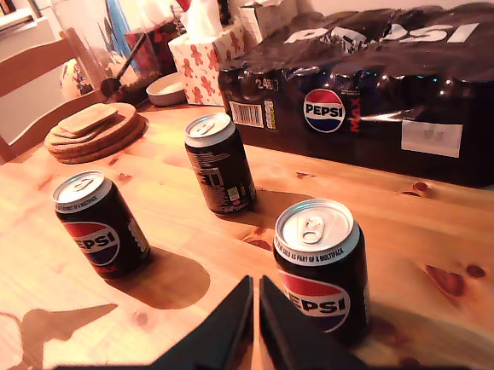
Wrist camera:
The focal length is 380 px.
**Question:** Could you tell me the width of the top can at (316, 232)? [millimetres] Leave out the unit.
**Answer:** 57

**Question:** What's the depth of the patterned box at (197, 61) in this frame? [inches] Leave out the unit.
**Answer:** 28.2

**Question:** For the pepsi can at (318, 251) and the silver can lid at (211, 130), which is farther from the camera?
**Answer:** silver can lid

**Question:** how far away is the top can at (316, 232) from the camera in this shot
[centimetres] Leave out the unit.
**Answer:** 26.2

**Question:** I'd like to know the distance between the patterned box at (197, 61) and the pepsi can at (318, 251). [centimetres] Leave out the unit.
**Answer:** 57.2

